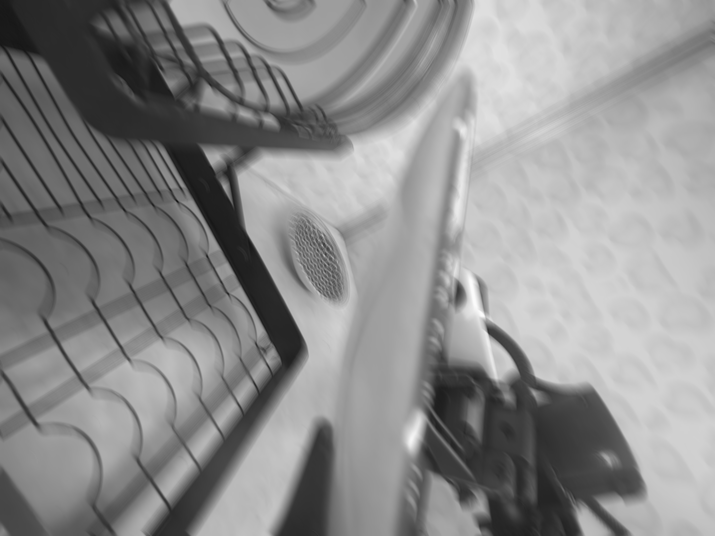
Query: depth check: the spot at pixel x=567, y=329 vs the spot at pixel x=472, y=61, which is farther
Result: spot at pixel x=567, y=329
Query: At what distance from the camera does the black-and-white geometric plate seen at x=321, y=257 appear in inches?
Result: 26.4
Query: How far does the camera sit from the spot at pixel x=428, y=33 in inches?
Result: 8.1
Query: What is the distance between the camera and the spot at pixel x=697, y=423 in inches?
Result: 22.0
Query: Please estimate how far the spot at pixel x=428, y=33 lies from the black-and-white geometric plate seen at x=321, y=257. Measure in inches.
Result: 19.7
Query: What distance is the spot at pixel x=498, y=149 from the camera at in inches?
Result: 30.6
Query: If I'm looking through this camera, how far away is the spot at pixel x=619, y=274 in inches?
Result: 25.4
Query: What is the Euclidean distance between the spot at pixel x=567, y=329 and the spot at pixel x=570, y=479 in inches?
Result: 21.0
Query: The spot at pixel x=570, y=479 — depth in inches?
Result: 8.9
